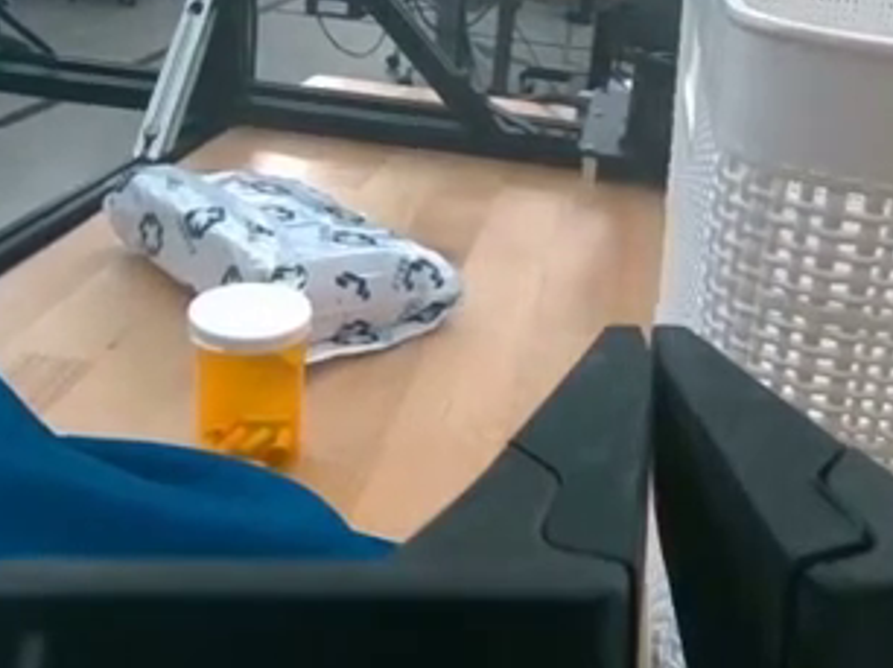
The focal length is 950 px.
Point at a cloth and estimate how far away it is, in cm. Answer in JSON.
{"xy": [237, 226], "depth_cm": 45.7}
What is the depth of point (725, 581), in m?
0.073
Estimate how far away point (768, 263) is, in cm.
16.3
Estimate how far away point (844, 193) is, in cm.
15.3
